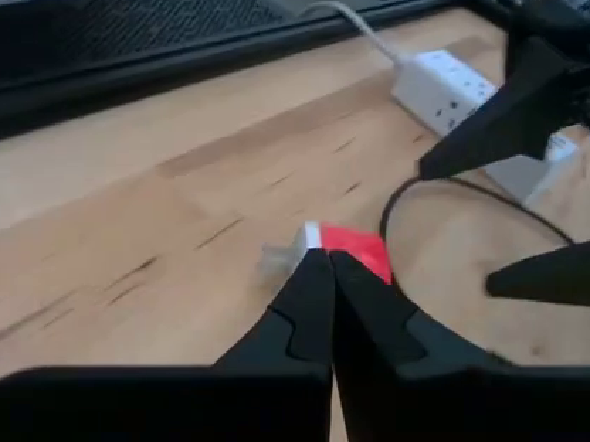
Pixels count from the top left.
The distance separating the small red charger block at column 325, row 237 from the fingertips is 0.10 metres.
To line the gripper up with the white power strip at column 441, row 89, it should move 0.11 metres to the right and 0.01 metres up.
